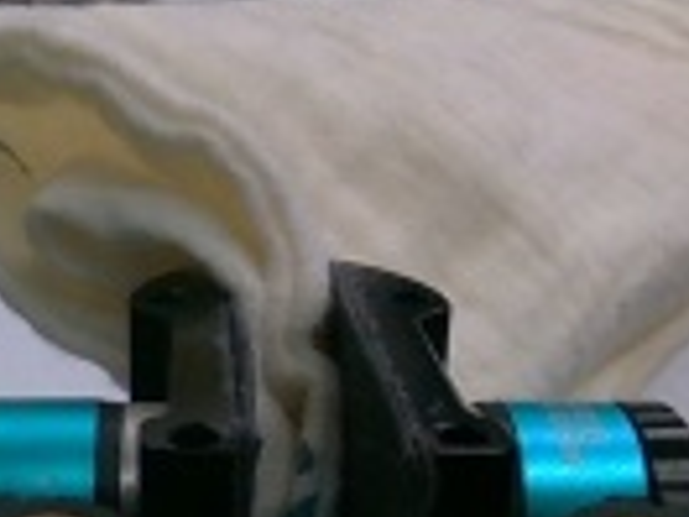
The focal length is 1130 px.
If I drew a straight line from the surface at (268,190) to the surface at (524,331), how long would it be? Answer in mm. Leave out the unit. 42
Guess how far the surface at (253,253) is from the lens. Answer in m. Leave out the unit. 0.112
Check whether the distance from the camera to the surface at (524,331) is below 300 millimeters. Yep.
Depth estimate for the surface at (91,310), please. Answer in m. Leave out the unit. 0.122
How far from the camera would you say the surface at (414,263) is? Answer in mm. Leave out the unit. 131
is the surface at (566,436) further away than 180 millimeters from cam Nope.
